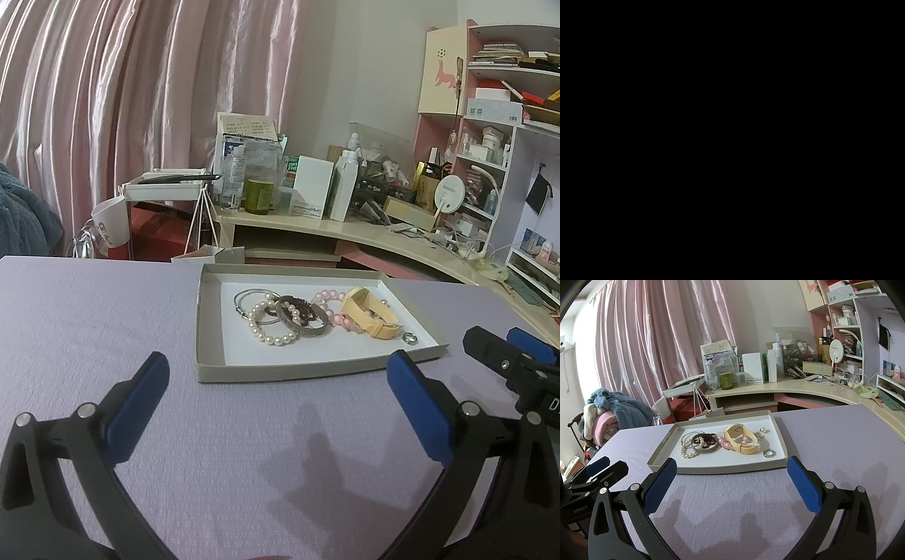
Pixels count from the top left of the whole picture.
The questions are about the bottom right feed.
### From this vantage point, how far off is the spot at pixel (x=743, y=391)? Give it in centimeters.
The spot at pixel (x=743, y=391) sits about 68.5 cm away.

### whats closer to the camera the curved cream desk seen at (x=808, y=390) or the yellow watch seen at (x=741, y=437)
The yellow watch, by the look of it.

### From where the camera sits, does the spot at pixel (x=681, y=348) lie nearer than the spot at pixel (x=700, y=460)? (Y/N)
N

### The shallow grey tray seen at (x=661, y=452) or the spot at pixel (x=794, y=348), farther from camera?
The spot at pixel (x=794, y=348) is further.

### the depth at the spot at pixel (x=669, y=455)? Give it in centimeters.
About 30.4 cm.

